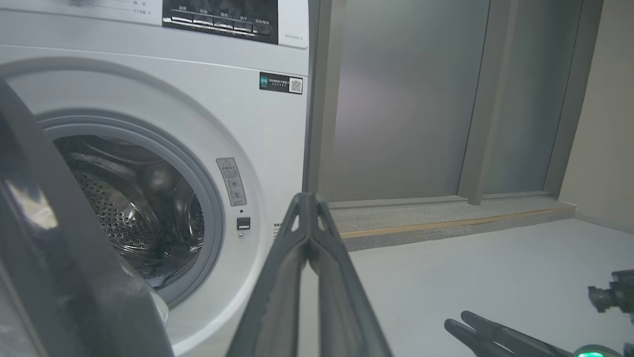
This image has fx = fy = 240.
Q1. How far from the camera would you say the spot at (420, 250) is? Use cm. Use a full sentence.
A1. The spot at (420, 250) sits 139.4cm from the camera.

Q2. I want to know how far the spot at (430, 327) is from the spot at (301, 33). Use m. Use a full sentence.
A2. Measured point to point, the spot at (430, 327) and the spot at (301, 33) are 1.009m apart.

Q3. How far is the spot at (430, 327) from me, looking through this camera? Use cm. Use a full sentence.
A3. Looking through the camera, the spot at (430, 327) is about 85.9cm away.

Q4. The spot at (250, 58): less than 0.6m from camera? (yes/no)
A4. Yes.

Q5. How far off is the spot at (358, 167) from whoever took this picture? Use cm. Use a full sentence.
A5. The camera is separated from the spot at (358, 167) by 150.7cm.

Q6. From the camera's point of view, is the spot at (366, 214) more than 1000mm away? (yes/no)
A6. Yes.

